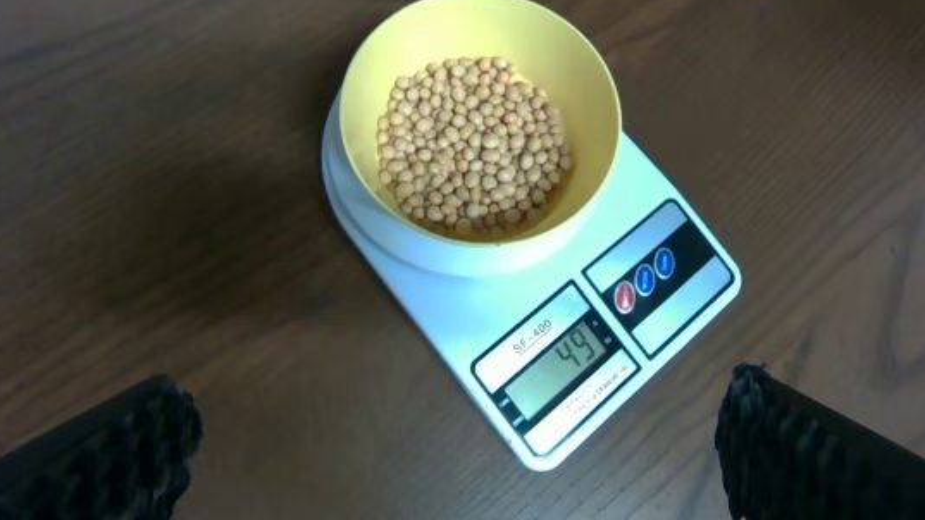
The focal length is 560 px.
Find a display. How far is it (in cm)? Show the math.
Location: (569, 357)
Edges: (515, 404), (593, 336)
Size in pixels = sqrt((593 - 515)^2 + (404 - 336)^2) = 103 px
Physical size: about 5.0 cm
Distance = focal length * physical size / size in pixels = 560 * 5.0 / 103 = 27.2 cm
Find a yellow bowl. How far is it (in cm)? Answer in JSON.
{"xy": [469, 23], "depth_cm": 26.7}
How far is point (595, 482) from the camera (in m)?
0.269
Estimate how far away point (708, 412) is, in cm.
28.5
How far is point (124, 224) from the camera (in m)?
0.290
